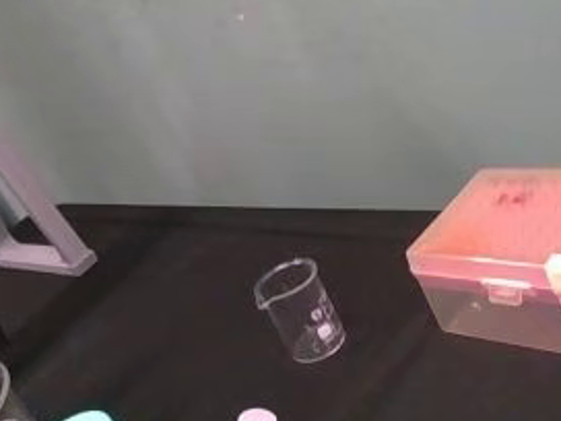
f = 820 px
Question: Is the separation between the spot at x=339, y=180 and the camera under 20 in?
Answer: no

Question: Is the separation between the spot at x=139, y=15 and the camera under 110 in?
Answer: yes

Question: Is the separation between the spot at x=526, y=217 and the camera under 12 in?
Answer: no

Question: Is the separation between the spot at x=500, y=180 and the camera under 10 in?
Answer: no

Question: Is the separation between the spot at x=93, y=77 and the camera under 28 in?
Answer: no

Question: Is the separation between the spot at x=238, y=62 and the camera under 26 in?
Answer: no

